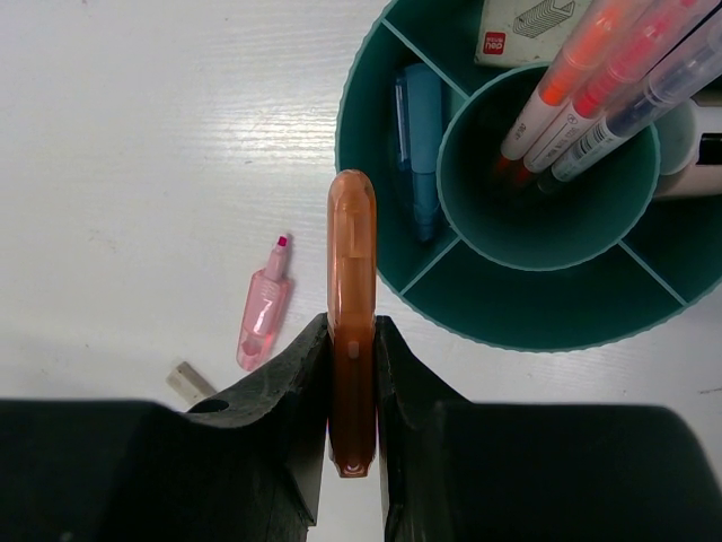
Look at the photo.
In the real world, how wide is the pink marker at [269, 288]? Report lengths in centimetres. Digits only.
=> 2.6
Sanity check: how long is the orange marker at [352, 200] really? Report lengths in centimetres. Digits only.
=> 8.1
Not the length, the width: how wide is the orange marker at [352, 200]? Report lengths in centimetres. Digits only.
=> 1.2
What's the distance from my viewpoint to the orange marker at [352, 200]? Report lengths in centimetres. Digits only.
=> 11.4
